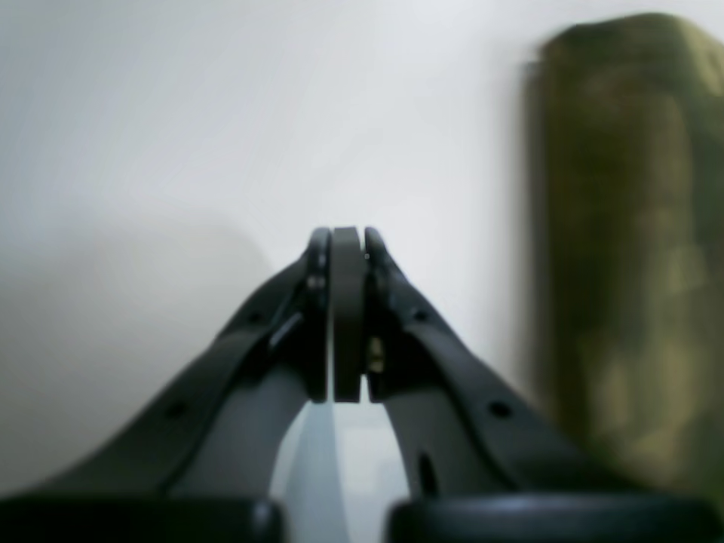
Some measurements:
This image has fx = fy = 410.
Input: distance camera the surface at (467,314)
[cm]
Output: The distance from the camera to the surface at (467,314) is 14.8 cm.
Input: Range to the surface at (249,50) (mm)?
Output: In camera coordinates, the surface at (249,50) has a depth of 159 mm.
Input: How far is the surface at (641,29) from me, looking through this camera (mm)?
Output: From where the picture was taken, the surface at (641,29) is about 176 mm away.
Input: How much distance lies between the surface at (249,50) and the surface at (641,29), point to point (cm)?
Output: Taking depth into account, the surface at (249,50) and the surface at (641,29) are 16.3 cm apart.
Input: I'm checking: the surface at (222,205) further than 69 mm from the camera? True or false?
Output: true
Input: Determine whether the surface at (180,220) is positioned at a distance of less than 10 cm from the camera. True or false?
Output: false
